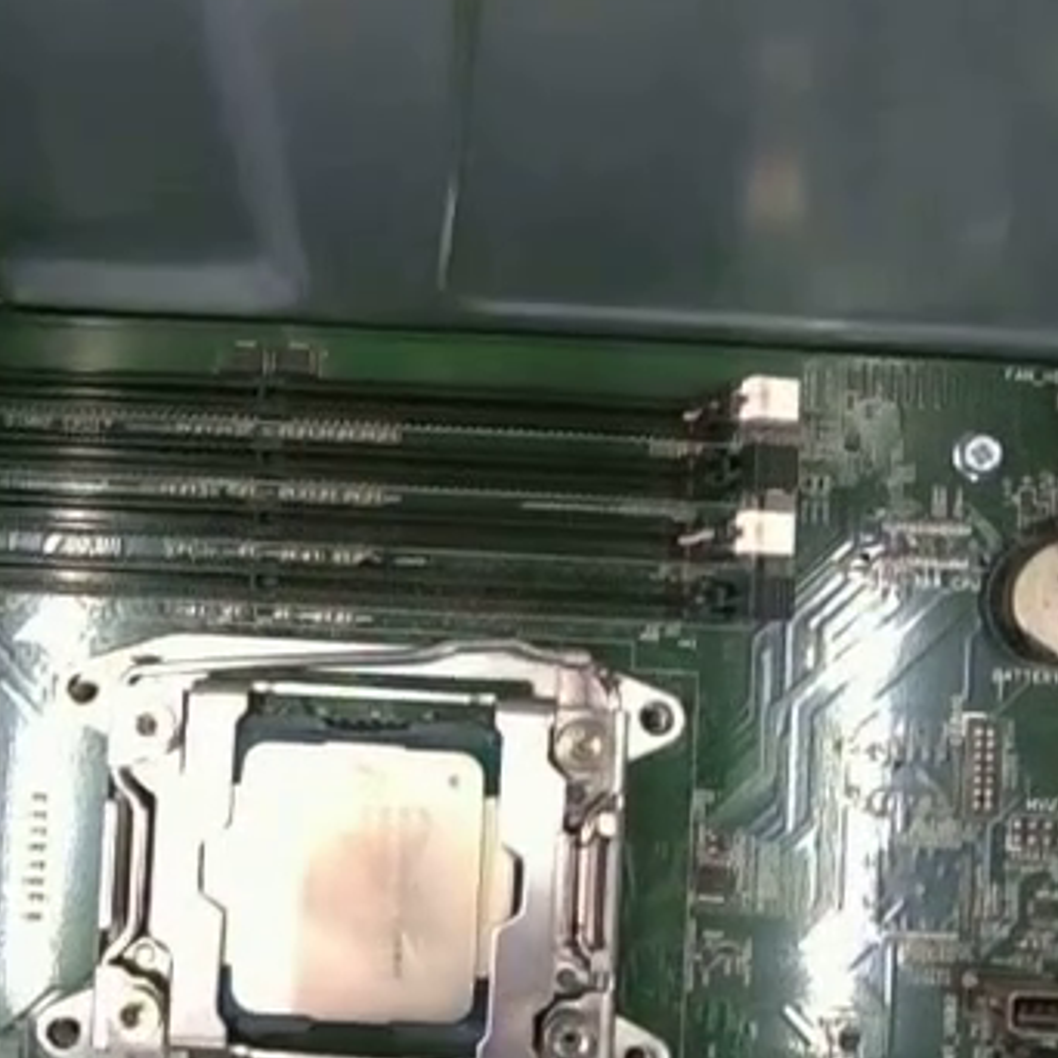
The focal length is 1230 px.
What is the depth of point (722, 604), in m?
0.194
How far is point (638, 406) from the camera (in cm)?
20.1
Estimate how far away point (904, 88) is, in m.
0.123
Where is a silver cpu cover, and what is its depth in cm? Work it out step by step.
Position in the image: (363, 839)
Edge pixels: (107, 863), (617, 887)
Apparent size = √((617 − 107)² + (887 − 863)²) = 511 px
True size ≈ 8.1 cm
Depth = focal length × true size ÷ apparent size = 1230 × 8.1 ÷ 511 = 19.5 cm
